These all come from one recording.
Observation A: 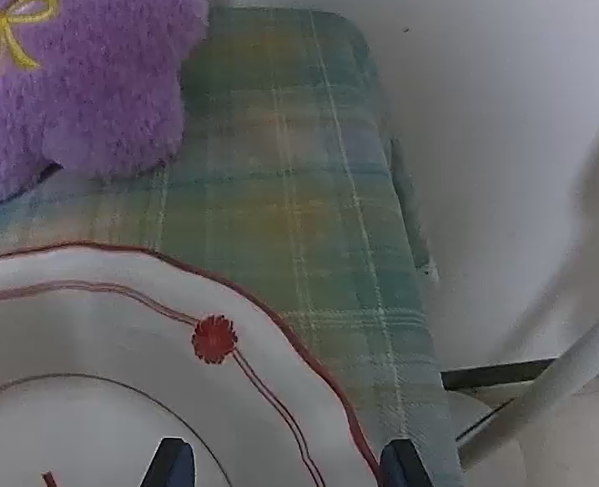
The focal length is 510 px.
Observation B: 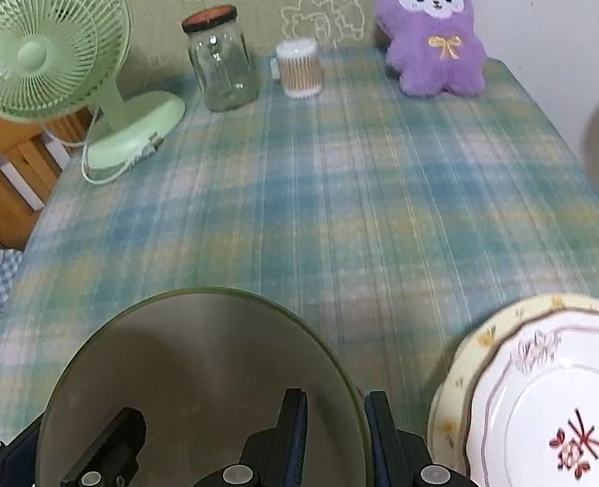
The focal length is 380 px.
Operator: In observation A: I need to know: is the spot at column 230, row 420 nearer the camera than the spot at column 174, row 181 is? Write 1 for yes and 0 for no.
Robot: 1
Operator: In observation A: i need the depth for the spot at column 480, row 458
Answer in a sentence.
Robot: Seen from the camera, the spot at column 480, row 458 lies at a depth of 25.0 inches.
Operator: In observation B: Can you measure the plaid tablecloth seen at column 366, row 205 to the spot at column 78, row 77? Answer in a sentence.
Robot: The plaid tablecloth seen at column 366, row 205 and the spot at column 78, row 77 sit about 13.6 inches from each other.
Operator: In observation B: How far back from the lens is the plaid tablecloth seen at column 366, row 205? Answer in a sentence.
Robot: The range from the camera to the plaid tablecloth seen at column 366, row 205 is 13.7 inches.
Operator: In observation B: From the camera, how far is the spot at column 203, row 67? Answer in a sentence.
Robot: The spot at column 203, row 67 appears at a camera distance of 17.1 inches.
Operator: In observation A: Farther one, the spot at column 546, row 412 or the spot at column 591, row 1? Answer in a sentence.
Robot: Of the spot at column 546, row 412 and the spot at column 591, row 1, the more remote from the camera is the spot at column 546, row 412.
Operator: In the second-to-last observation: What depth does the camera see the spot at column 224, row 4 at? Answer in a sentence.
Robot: The spot at column 224, row 4 appears at a camera distance of 11.8 inches.
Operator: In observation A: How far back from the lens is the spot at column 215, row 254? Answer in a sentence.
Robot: The distance from the camera to the spot at column 215, row 254 comes out to 7.1 inches.
